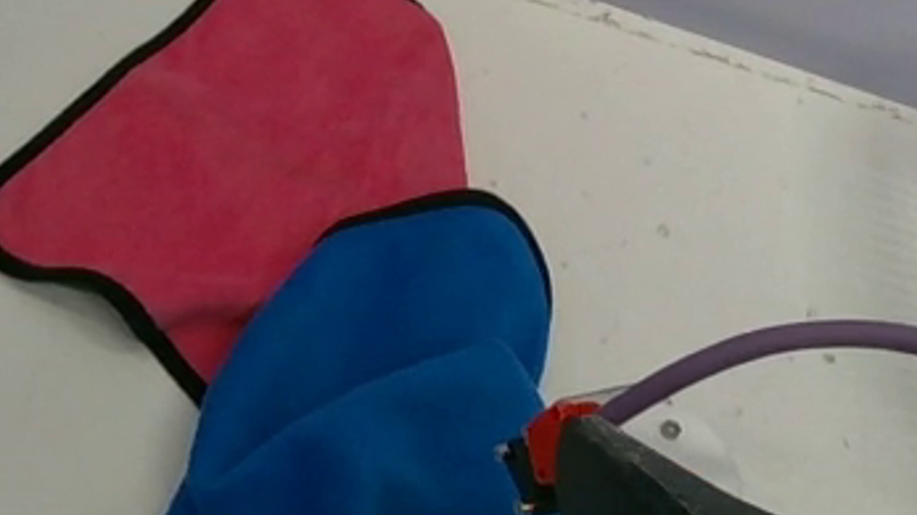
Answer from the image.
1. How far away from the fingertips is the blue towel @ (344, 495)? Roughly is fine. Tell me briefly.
10 in, roughly.
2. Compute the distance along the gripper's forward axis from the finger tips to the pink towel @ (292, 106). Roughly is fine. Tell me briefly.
About 14 in, forward only.
